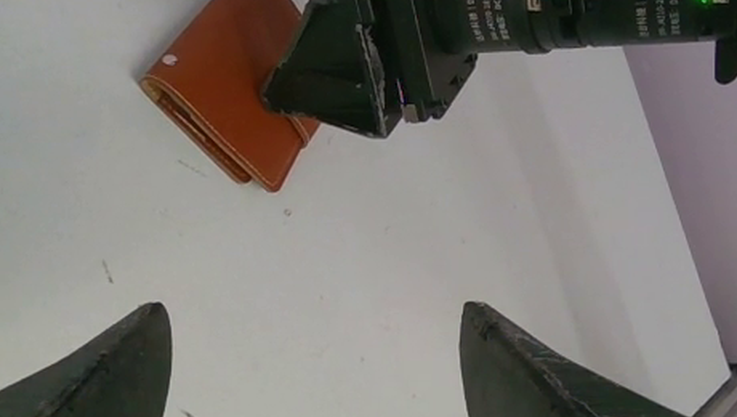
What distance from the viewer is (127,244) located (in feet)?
0.936

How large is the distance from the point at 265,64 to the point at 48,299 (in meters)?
0.159

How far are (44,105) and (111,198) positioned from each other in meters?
0.046

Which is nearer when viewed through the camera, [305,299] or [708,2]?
[708,2]

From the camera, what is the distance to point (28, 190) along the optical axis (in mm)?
261

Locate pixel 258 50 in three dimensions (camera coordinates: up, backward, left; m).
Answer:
(0.079, -0.348, 0.056)

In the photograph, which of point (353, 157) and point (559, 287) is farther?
point (559, 287)

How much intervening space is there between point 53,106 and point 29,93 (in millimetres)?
10

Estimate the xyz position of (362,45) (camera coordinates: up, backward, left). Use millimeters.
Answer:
(64, -274, 3)

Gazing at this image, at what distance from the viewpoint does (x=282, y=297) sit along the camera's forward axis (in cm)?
33.7

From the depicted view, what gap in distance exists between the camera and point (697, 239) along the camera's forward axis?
793 millimetres

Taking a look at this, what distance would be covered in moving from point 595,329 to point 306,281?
29.4cm

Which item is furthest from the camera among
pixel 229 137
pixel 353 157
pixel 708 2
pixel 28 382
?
pixel 353 157

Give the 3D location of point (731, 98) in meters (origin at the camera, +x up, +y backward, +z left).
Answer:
(0.114, -0.752, -0.379)

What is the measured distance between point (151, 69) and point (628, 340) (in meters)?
0.453

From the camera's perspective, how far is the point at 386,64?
286mm

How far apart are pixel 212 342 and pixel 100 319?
0.053m

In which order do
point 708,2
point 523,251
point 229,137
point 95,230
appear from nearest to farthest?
point 708,2 → point 95,230 → point 229,137 → point 523,251

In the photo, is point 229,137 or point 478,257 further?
point 478,257

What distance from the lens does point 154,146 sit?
1.012 feet

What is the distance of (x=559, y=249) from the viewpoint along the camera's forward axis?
0.543 metres

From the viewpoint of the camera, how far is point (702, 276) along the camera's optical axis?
0.795 meters

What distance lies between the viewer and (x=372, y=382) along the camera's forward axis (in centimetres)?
36.5
